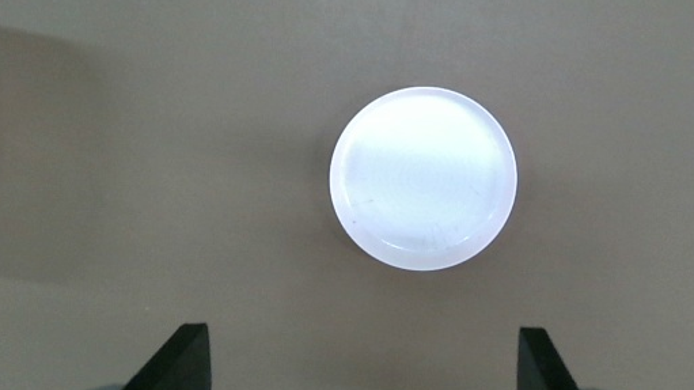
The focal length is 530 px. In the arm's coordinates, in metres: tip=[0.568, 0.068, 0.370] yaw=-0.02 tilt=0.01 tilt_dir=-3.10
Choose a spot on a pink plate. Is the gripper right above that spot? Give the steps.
Pink plate: pixel (425, 175)
Where the gripper would land: (392, 166)
Gap right in the image ≈ 0.033 m
Gap up in the image ≈ -0.009 m
Image right, in the arm's axes = (cos(yaw), sin(yaw)) = (cos(-0.02), sin(-0.02)) = (1.000, -0.020)
Image up, in the arm's axes = (-sin(yaw), cos(yaw)) = (0.020, 1.000)
Move = gap right · image right + gap up · image up = 0.033 · (1.000, -0.020) + (-0.009) · (0.020, 1.000) = (0.033, -0.010) m
Goal = tip + move = (0.568, 0.068) + (0.033, -0.010) = (0.601, 0.058) m
Distance to move = √(0.033² + (-0.010)²) = 0.034 m
Lined up (within 0.02 m)? 0.034 ≥ 0.02, so no
